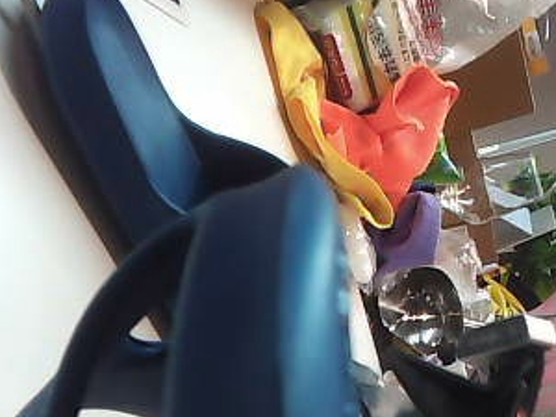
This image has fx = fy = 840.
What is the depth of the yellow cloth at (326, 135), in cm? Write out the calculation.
Real size: about 23.1 cm
Edges: (261, 2), (366, 218)
Size in pixels = sqrt((366 - 261)^2 + (218 - 2)^2) = 240 px
Distance = focal length * real size / size in pixels = 840 * 23.1 / 240 = 80.8 cm
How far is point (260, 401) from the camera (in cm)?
10.6
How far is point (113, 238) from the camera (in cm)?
45.2
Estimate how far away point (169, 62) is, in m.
0.579
